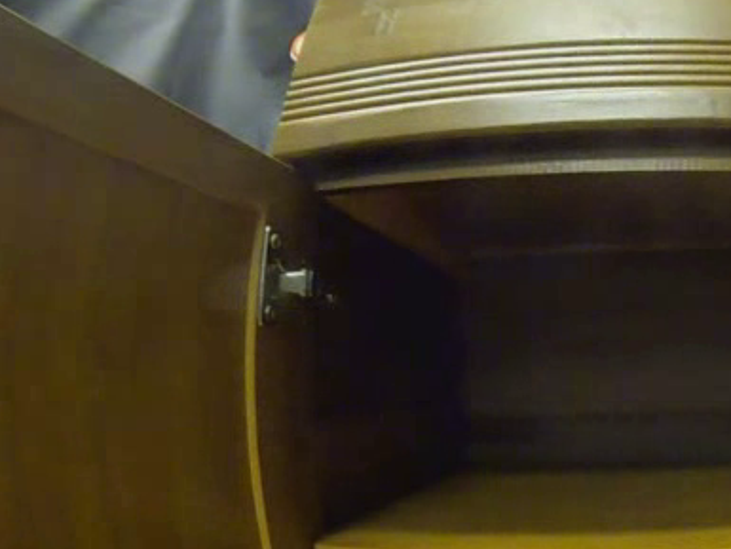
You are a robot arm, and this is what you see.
In the depth comparison of the wooden shoe cabinet seen at (722, 116) and the spot at pixel (403, 240), the closer one is the wooden shoe cabinet seen at (722, 116).
The camera sees the spot at pixel (175, 261) at a depth of 10 inches.
The spot at pixel (243, 251) lies at roughly 12 inches from the camera.
Measured from the camera, the closer of the spot at pixel (619, 40) and the spot at pixel (297, 12) is the spot at pixel (619, 40).
The straight-line distance between the spot at pixel (619, 40) and the wooden shoe cabinet seen at (722, 116) is 3 inches.
Along the camera's viewing axis, the spot at pixel (538, 33) is 11 inches out.
The camera is separated from the spot at pixel (319, 299) by 14 inches.
